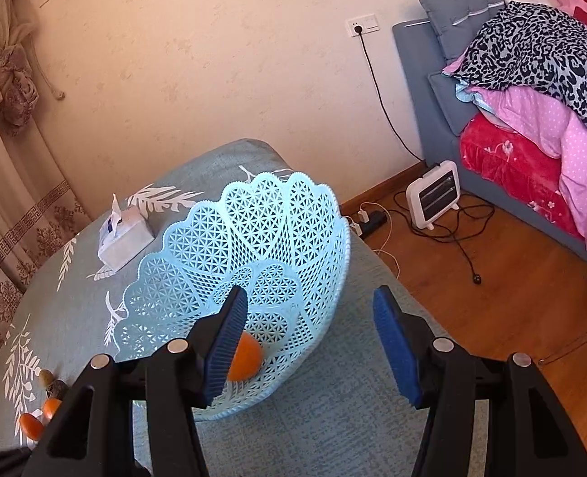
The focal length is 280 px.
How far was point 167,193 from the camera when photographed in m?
0.515

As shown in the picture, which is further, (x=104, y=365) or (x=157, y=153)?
(x=157, y=153)

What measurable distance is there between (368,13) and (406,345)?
1465mm

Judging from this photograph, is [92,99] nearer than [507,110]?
No

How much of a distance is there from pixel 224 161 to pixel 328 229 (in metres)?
0.370

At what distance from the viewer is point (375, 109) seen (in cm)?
124.7

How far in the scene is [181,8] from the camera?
0.774m

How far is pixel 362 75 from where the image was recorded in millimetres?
1139

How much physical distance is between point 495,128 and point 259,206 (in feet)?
3.823

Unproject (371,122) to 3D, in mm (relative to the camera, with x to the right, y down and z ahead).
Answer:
(387, -582, 1275)

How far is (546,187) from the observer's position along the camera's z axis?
0.698 m

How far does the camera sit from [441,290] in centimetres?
94.5

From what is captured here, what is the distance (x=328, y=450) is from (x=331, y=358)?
0.061 m

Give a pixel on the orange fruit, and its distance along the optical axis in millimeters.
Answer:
[245,358], 161 millimeters

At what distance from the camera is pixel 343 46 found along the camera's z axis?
104.7 centimetres

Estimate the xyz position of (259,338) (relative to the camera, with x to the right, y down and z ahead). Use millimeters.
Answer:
(-26, 75, 199)

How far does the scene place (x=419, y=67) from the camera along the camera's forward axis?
107.7 cm

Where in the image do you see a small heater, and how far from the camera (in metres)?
(434, 192), 1.121 metres
